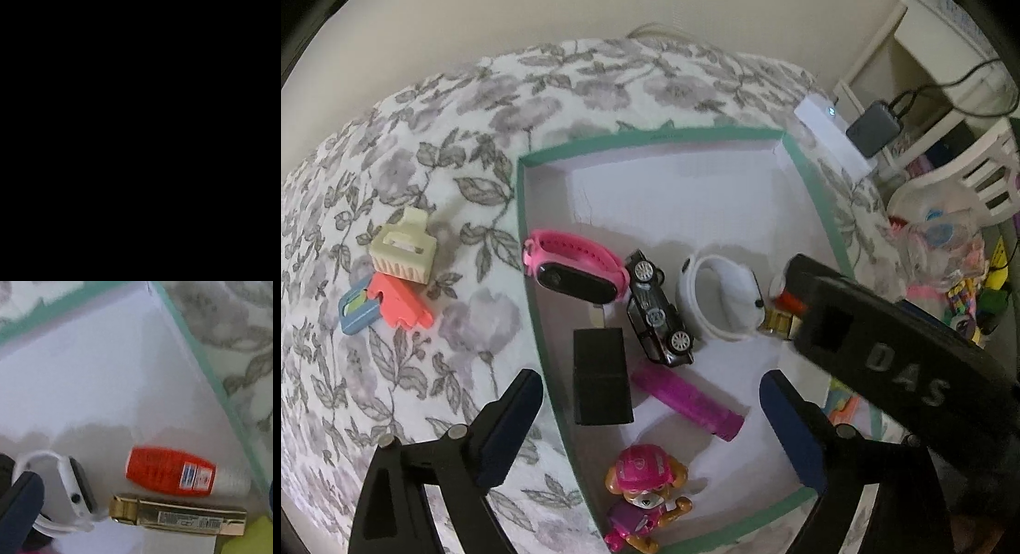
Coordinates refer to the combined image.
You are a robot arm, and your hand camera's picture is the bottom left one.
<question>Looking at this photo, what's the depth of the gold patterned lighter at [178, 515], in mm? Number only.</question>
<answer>147</answer>
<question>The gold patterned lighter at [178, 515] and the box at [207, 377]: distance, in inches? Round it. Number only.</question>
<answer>3</answer>
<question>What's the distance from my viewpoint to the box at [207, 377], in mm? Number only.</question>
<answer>171</answer>
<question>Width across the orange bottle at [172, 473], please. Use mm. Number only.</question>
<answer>25</answer>
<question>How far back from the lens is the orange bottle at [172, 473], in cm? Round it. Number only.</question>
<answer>16</answer>
